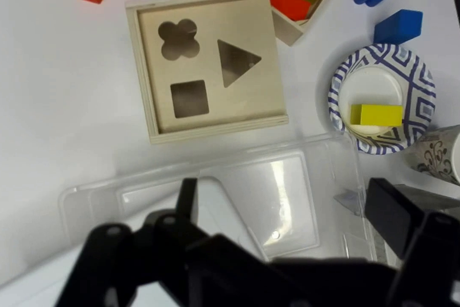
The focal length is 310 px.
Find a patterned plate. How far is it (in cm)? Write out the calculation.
Pixel: (383, 56)
Endpoints: (345, 60), (421, 136)
Span in the image = √((421 − 345)² + (136 − 60)²) = 107 px
Real span ≈ 15.0 cm
Depth = focal length × real span / span in the image = 310 × 15.0 / 107 = 43.5 cm
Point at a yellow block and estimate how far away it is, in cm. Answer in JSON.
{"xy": [368, 114], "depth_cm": 43.3}
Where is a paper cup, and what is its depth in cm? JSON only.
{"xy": [449, 154], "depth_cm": 36.4}
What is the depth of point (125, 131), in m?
0.438
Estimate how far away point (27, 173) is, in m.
0.432
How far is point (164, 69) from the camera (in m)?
0.317
